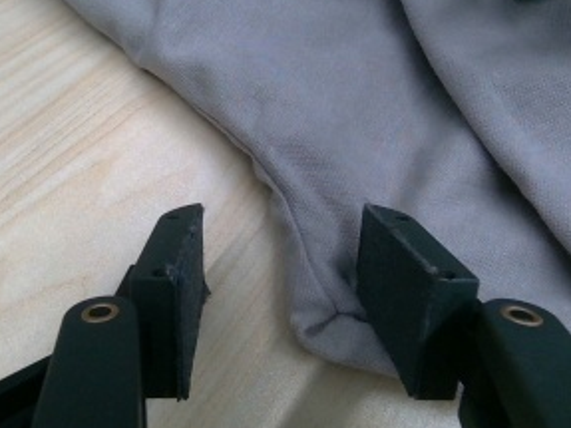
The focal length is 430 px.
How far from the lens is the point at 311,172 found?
109 mm

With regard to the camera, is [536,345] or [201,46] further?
[201,46]

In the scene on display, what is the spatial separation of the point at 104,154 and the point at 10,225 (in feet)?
0.11

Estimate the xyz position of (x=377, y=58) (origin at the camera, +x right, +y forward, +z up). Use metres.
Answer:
(0.030, 0.146, 0.051)

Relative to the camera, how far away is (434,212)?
0.351 ft

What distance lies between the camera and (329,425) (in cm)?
9.8

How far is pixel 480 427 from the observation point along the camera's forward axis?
67 millimetres

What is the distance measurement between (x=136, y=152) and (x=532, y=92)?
11.6 centimetres

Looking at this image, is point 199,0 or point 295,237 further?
point 199,0

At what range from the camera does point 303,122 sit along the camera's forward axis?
0.392 ft

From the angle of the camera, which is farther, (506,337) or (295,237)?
(295,237)

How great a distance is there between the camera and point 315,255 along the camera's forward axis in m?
0.10

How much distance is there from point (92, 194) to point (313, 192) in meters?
0.06

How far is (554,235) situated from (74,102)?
5.53 inches

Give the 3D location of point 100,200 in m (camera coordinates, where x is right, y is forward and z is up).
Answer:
(-0.053, 0.118, 0.004)

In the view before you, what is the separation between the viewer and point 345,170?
0.364 ft

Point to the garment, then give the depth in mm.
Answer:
(321,321), 93 mm

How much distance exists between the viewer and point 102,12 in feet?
0.47
